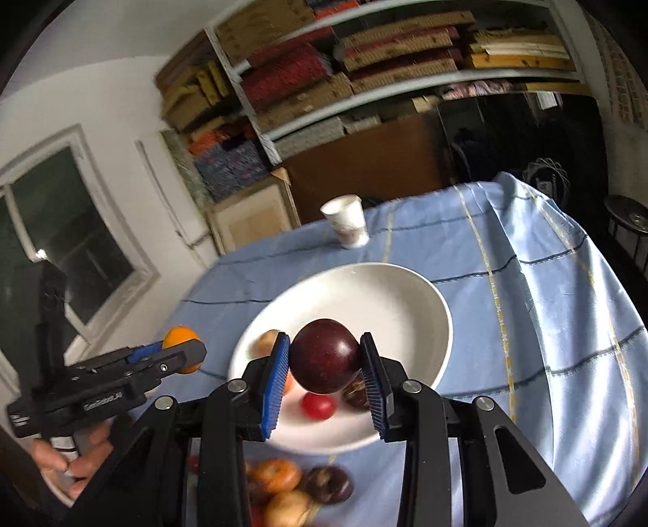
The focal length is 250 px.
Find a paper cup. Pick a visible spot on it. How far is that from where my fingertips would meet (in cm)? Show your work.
Where the fingertips would meet: pixel (328, 345), depth ≈ 12.9 cm
Paper cup: pixel (345, 215), depth ≈ 43.1 cm
Forward = object depth − fingertip depth = 43.1 − 12.9 = 30.2 cm
Right of the fingertips ≈ 3.3 cm
Down from the fingertips ≈ -14.5 cm
Total distance = √(forward² + right² + down²) = √(30.2² + 3.3² + (-14.5)²) = 33.7 cm
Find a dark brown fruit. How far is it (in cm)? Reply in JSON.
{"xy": [325, 352], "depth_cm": 10.8}
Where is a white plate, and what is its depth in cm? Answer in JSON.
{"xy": [388, 300], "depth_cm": 30.9}
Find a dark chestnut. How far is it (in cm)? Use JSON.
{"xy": [329, 483], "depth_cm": 14.8}
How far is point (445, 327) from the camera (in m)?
0.213
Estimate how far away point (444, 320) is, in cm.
21.9
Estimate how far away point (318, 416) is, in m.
0.201
